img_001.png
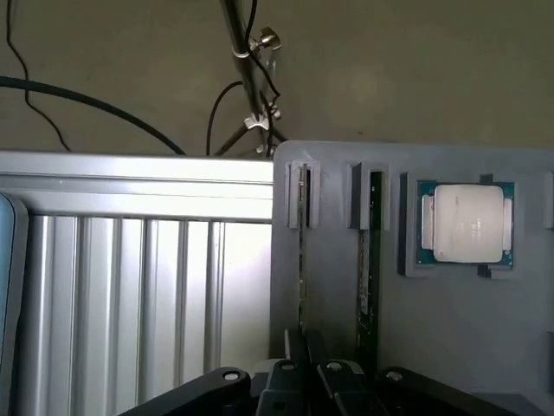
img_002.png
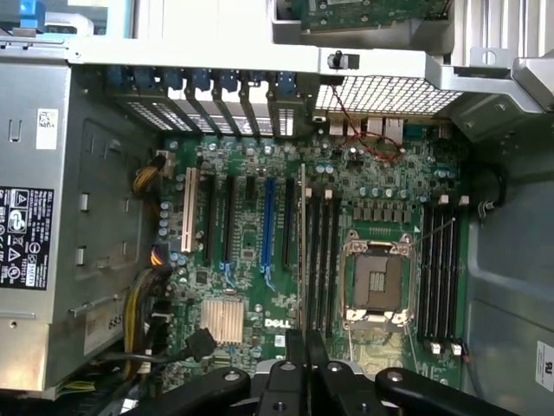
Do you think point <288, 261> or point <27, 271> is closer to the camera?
Point <27, 271>.
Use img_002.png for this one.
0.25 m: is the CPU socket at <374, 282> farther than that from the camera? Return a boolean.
True
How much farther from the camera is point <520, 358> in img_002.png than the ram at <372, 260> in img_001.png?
0.086 m.
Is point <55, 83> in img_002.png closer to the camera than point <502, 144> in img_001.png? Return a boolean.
True
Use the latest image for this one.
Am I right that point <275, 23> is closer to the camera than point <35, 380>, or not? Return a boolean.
False
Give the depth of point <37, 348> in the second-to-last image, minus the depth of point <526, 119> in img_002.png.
-0.030 m.
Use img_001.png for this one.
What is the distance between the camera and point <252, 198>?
Approx. 0.205 m.
